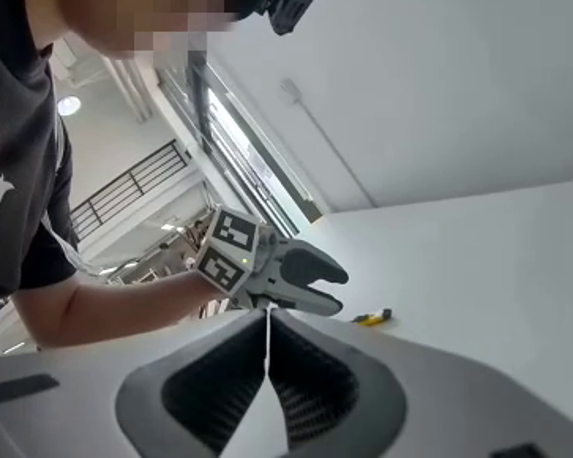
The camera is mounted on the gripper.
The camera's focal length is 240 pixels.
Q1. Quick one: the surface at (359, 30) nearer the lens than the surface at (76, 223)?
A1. yes

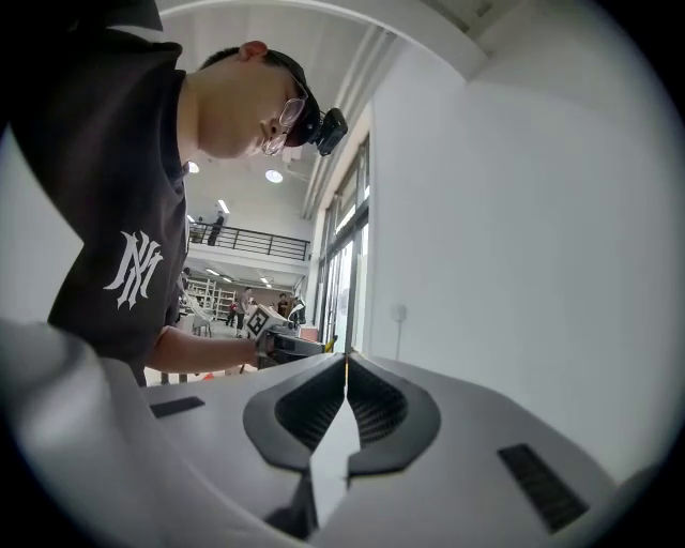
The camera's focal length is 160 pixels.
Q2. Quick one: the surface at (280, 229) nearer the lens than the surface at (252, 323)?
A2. no

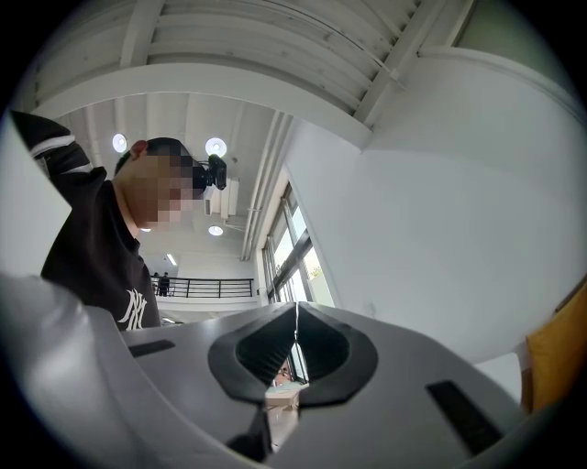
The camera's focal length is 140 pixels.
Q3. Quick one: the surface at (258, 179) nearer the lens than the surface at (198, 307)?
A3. yes

